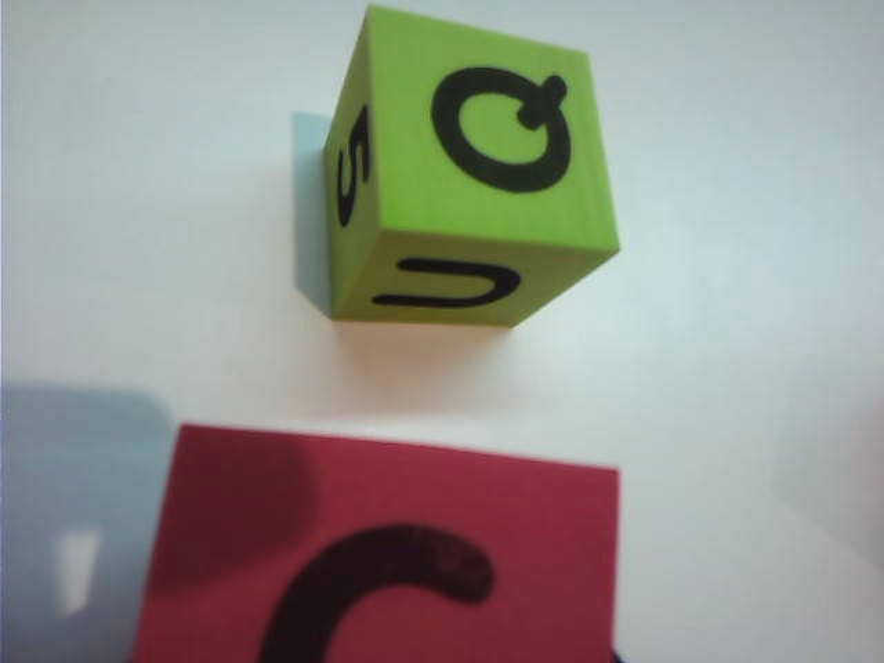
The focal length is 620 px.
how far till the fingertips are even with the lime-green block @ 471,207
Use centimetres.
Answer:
5.1 centimetres ahead.
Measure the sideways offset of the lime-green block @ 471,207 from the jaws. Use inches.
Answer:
Close to 0.5 inches right.
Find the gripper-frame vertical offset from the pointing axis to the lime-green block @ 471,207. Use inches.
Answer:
Move 1.7 inches up.
